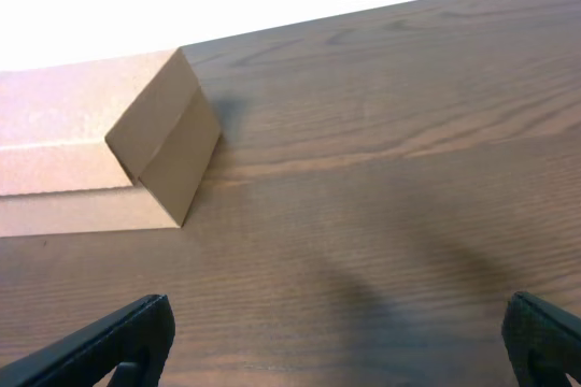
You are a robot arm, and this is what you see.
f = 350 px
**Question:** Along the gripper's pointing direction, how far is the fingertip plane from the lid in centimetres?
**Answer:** 17.7 centimetres.

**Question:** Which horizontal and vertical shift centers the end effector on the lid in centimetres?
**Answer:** 18.1 centimetres left, 1.9 centimetres up.

